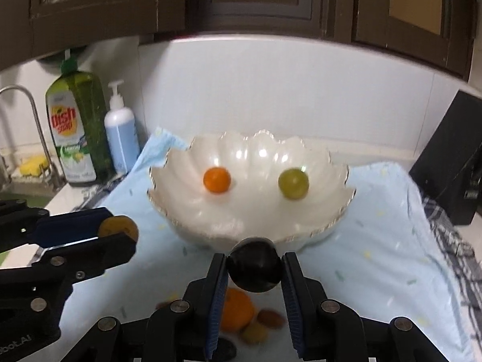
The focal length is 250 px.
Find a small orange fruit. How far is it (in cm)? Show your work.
Position in the image: (217, 179)
Edge pixels: (203, 180), (231, 180)
Apparent size = 231 - 203 = 28 px
Physical size: about 4.5 cm
Distance from the camera = focal length * physical size / apparent size = 250 * 4.5 / 28 = 40.2 cm
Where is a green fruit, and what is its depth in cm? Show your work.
Position in the image: (293, 184)
Edge pixels: (293, 167), (293, 200)
Apparent size = 200 - 167 = 33 px
Physical size: about 4.9 cm
Distance from the camera = focal length * physical size / apparent size = 250 * 4.9 / 33 = 37.1 cm
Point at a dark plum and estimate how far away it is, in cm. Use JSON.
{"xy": [255, 266], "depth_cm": 11.0}
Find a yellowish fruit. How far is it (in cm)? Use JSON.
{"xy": [256, 333], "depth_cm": 20.0}
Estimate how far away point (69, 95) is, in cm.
30.6
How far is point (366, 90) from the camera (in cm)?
40.8
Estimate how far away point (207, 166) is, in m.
0.42
